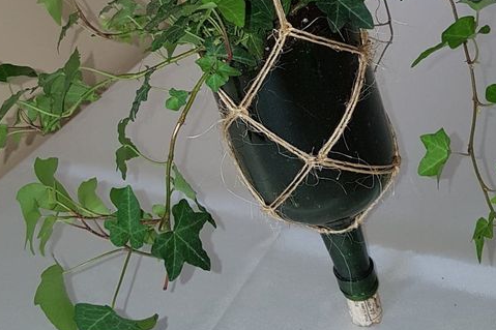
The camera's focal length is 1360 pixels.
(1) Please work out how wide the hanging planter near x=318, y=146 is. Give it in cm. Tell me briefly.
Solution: Something like 9.0 cm.
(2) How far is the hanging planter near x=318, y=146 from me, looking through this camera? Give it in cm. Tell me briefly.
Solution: It's 77.3 cm away.
